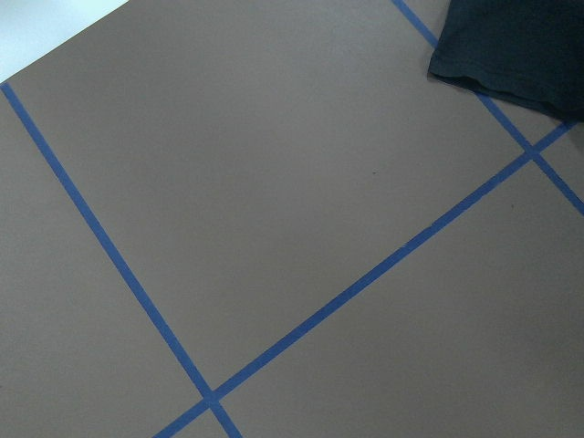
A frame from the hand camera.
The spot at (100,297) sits 41.4 cm from the camera.
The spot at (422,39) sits 46.1 cm from the camera.
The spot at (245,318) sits 40.9 cm from the camera.
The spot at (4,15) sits 53.7 cm from the camera.
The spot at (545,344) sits 40.2 cm from the camera.
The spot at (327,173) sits 43.4 cm from the camera.
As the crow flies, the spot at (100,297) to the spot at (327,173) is 25.5 cm.
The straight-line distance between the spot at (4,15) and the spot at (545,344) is 73.0 cm.
